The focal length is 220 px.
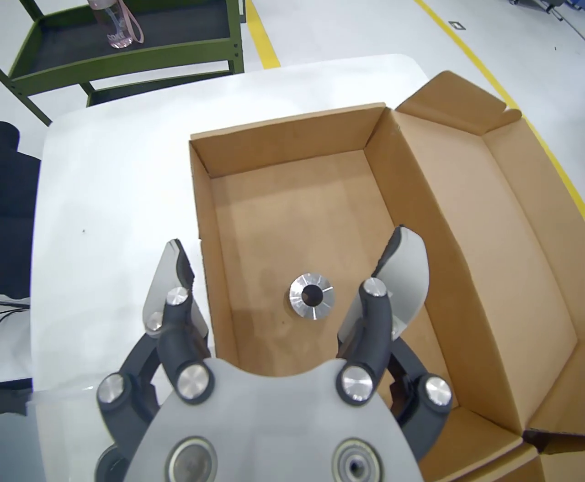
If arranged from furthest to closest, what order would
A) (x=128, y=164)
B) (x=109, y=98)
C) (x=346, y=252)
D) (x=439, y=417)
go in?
(x=109, y=98) > (x=128, y=164) > (x=346, y=252) > (x=439, y=417)

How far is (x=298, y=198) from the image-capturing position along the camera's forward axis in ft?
0.851

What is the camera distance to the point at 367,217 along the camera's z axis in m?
0.254

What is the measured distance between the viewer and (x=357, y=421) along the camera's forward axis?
50mm

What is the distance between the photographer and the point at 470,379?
0.588 ft

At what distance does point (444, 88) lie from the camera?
0.690ft

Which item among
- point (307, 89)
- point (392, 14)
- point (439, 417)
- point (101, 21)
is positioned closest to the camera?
point (439, 417)

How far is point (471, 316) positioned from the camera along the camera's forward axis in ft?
0.568

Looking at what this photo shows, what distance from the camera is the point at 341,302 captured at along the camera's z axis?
22.4 cm

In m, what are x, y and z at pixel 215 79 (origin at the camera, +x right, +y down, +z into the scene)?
(-0.104, -0.226, 0.321)

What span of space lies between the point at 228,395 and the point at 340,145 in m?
0.270

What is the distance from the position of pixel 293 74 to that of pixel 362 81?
0.106m

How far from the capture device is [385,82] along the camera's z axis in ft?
1.065

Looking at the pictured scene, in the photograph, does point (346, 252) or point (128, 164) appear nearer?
point (346, 252)

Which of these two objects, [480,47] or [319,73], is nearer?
[319,73]

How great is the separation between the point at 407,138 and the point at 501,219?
0.143m

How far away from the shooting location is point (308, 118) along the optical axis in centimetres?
21.7

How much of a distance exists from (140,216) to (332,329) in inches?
9.89

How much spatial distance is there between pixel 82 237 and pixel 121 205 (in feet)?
0.187

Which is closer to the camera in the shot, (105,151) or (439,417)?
(439,417)

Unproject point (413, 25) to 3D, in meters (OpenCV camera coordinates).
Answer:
(0.873, -1.384, 1.356)

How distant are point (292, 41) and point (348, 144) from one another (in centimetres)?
141.4

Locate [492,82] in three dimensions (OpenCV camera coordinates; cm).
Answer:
(129.1, -91.1, 121.5)
